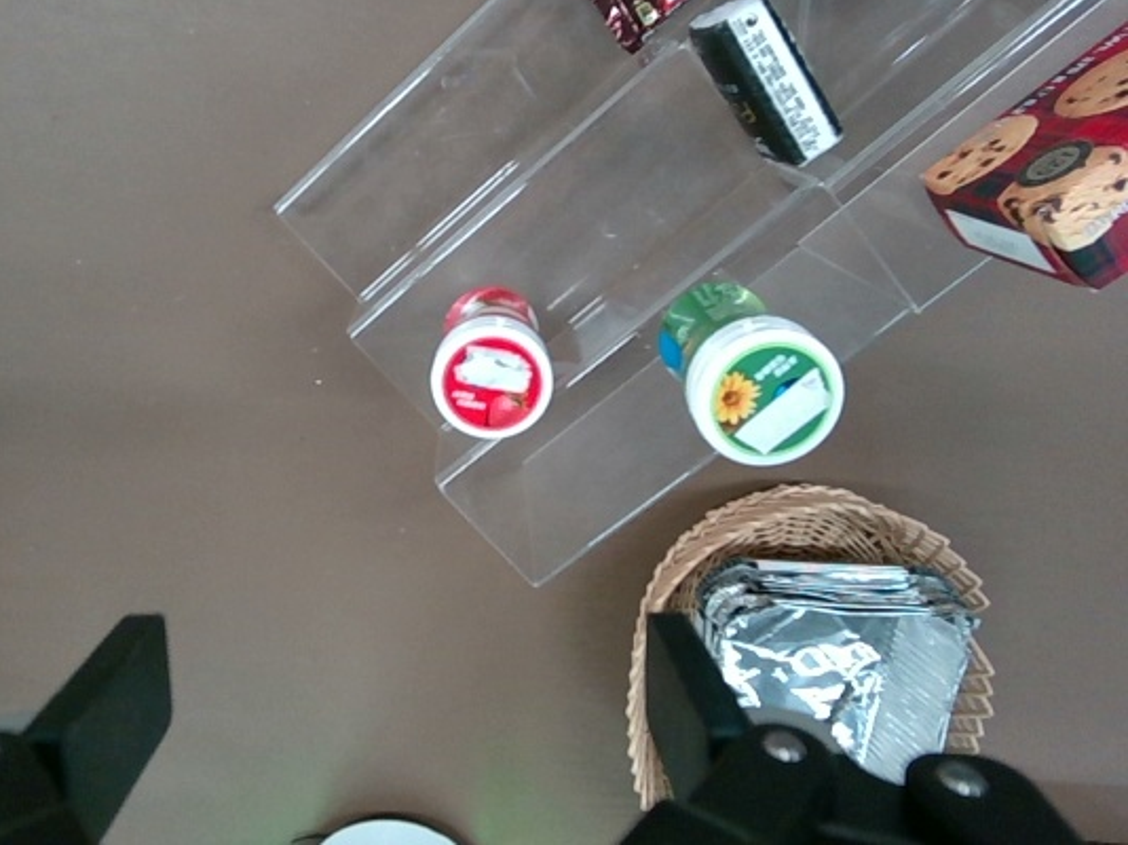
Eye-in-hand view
Q1. Measure the width of the white lid @ (491, 381) from the image. A rough figure will do. Tell me briefly.
A1. It measures about 5 centimetres.

Q2. Estimate the distance from the camera to the white lid @ (491, 381). A rough figure will do. Tell me briefly.
A2. About 37 centimetres from the camera.

